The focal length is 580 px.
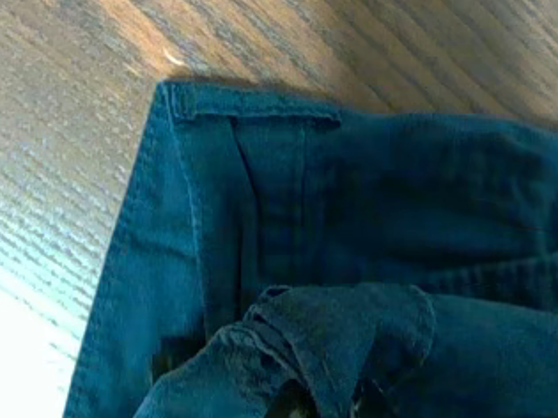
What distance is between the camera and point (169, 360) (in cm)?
16.9

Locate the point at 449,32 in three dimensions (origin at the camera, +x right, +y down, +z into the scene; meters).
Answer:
(0.059, -0.061, 0.194)

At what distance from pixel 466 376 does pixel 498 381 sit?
0.037ft

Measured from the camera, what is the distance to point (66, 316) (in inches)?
6.78

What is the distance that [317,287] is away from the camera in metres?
0.167

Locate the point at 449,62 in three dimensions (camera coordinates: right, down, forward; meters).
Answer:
(0.059, -0.051, 0.194)

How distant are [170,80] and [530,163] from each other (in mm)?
122

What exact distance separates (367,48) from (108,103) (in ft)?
0.274

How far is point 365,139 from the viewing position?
0.599ft

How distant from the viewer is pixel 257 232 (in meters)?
0.176

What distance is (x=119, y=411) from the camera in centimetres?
16.8

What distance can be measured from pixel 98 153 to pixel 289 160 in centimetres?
5.6

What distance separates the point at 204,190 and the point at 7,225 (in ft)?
0.183

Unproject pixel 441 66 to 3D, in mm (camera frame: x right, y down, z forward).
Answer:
(56, -49, 194)

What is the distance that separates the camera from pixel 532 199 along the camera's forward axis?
0.625 feet

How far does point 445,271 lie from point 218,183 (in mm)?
79

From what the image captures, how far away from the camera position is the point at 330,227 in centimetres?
18.1

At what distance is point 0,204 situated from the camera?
0.169 metres
